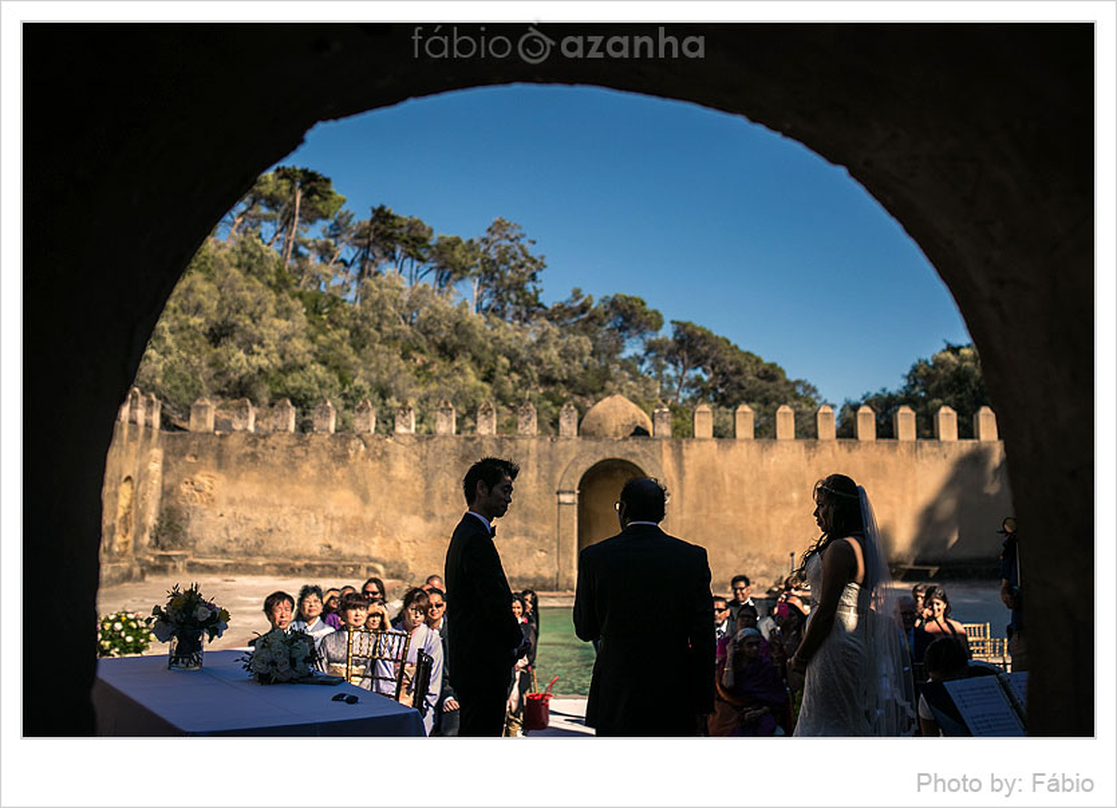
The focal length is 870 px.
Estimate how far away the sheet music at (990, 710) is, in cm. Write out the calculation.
Edge pixels: (944, 683), (1025, 735)
Physical size ≈ 34.1 cm
Size in pixels = √((1025 − 944)² + (735 − 683)²) = 96 px
Depth = focal length × physical size / size in pixels = 870 × 34.1 / 96 = 309.0 cm
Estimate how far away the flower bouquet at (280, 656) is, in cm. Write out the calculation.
Edge pixels: (244, 660), (317, 660)
Physical size ≈ 33.2 cm
Size in pixels = 317 − 244 = 73 px
Depth = focal length × physical size / size in pixels = 870 × 33.2 / 73 = 395.7 cm
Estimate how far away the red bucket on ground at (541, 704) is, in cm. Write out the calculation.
Edge pixels: (554, 676), (543, 730)
Physical size ≈ 38.6 cm
Size in pixels = √((554 − 543)² + (730 − 676)²) = 55 px
Depth = focal length × physical size / size in pixels = 870 × 38.6 / 55 = 610.6 cm
